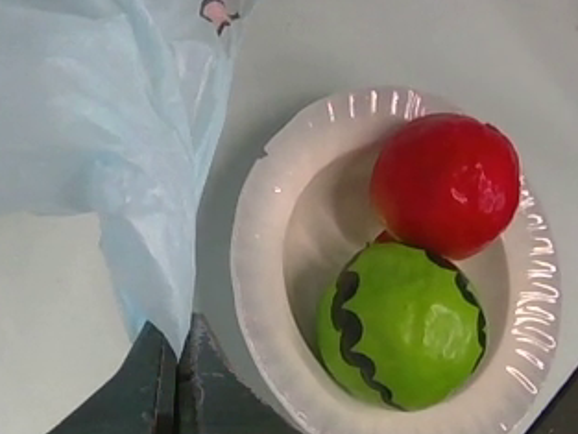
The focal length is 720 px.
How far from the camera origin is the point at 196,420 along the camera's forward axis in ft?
0.294

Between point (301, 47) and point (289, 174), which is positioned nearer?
point (289, 174)

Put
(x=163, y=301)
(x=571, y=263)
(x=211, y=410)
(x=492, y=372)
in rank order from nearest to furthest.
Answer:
(x=211, y=410)
(x=163, y=301)
(x=492, y=372)
(x=571, y=263)

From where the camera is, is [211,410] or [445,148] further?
[445,148]

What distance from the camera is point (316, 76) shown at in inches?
17.50

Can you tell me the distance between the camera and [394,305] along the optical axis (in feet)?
1.121

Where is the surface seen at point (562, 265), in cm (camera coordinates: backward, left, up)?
(-50.2, -17.8, -3.1)

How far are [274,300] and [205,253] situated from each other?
0.163 ft

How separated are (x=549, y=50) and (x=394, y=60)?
135mm

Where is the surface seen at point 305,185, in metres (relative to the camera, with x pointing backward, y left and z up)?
(-0.389, -0.008, 0.018)

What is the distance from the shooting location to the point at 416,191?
1.216 feet

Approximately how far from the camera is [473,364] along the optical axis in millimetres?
352

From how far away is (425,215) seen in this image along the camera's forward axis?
1.215ft

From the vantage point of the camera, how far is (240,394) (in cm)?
10.0

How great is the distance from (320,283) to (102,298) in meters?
0.119

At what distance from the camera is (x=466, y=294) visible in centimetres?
35.1

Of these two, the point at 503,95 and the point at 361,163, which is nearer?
the point at 361,163

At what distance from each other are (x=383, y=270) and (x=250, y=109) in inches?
5.08

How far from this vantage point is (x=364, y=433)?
36.7 centimetres

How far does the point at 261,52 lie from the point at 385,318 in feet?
0.592

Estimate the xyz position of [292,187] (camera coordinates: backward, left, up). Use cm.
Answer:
(-38.3, -0.1, 1.6)

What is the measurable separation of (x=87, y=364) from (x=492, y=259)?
9.55 inches

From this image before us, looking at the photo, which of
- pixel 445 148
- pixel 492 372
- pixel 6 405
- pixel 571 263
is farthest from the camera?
pixel 571 263
